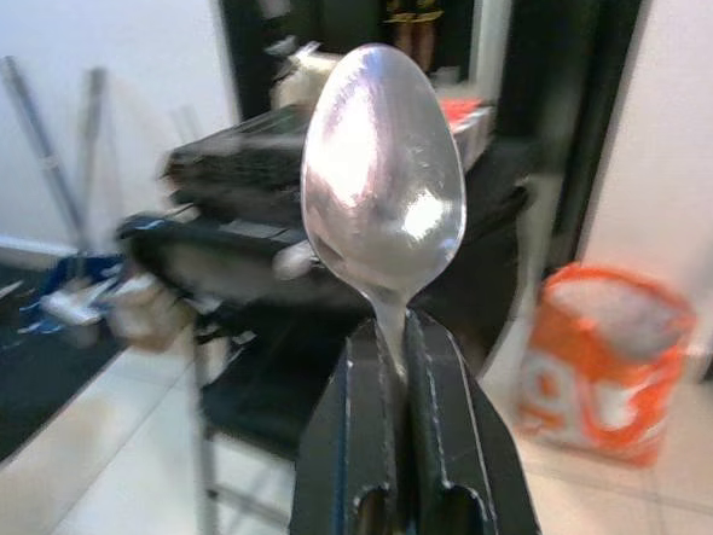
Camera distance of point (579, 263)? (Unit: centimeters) 105.1 centimeters
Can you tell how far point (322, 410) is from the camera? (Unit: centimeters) 8.0 centimeters
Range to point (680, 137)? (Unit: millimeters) 864 millimeters
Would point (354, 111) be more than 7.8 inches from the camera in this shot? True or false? false
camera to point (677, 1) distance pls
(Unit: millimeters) 786 millimeters
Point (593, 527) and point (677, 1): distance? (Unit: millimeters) 903 millimeters
